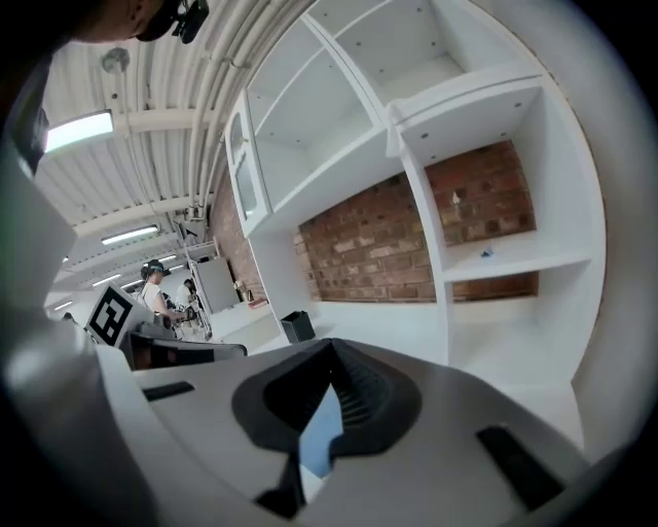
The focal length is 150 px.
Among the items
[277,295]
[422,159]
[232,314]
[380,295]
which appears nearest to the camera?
[422,159]

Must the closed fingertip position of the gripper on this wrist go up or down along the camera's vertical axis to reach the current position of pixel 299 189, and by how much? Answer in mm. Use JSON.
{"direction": "up", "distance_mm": 243}

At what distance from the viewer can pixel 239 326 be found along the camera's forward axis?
3.616 feet

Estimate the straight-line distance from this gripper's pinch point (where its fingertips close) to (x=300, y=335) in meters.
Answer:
0.55

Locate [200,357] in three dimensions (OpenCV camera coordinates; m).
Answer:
(-0.135, 0.097, 0.119)

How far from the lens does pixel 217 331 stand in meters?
1.09

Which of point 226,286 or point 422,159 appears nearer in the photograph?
point 422,159

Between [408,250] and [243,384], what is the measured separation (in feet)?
1.93

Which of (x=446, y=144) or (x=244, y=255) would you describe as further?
(x=244, y=255)

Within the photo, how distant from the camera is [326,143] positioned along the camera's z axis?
55.1 centimetres

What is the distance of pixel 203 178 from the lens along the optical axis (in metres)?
1.62

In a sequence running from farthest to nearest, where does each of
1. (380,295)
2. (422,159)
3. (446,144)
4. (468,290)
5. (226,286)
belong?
(226,286) → (380,295) → (468,290) → (422,159) → (446,144)

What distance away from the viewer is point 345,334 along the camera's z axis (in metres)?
0.60

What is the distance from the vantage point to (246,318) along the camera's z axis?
4.218 ft

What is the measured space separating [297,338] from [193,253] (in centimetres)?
335.4

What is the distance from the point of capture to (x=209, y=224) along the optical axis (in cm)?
332.8

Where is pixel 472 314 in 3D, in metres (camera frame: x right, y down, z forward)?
(0.426, 0.153, 0.364)

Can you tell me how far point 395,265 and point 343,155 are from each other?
443mm

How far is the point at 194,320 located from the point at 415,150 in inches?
211.24

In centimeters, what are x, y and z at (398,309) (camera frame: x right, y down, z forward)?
(24.7, 16.8, 53.7)

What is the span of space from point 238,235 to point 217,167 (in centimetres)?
98.4

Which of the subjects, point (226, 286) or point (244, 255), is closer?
point (244, 255)

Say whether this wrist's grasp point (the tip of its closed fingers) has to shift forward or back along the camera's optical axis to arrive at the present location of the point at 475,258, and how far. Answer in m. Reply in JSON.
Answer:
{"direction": "forward", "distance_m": 0.108}

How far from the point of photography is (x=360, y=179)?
0.41 m

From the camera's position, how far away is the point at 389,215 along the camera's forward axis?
0.55 meters

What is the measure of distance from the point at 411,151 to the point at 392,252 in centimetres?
38.7

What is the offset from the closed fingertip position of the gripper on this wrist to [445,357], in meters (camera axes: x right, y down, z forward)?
(0.230, 0.130, 0.130)
